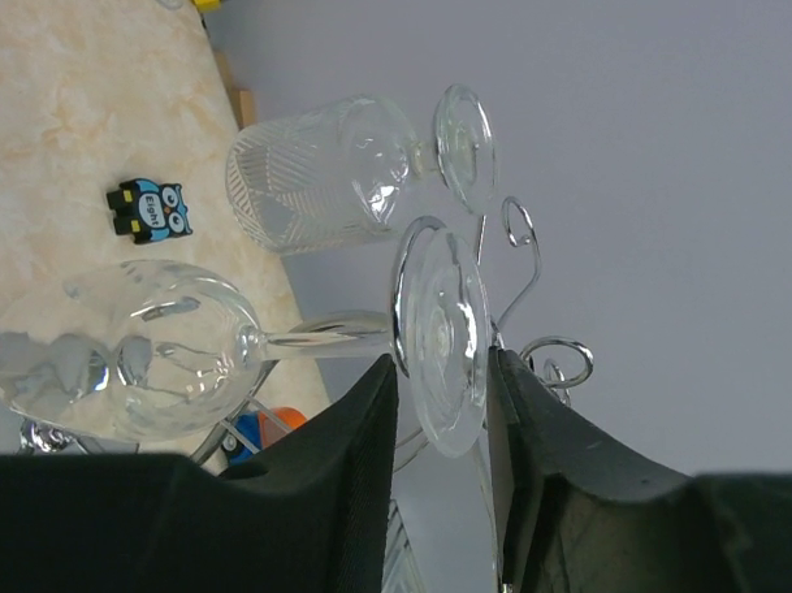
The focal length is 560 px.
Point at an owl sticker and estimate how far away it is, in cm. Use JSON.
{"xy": [146, 204], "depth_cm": 47.4}
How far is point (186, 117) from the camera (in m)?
0.566
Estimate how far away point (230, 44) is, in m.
0.677
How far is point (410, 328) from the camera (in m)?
0.148
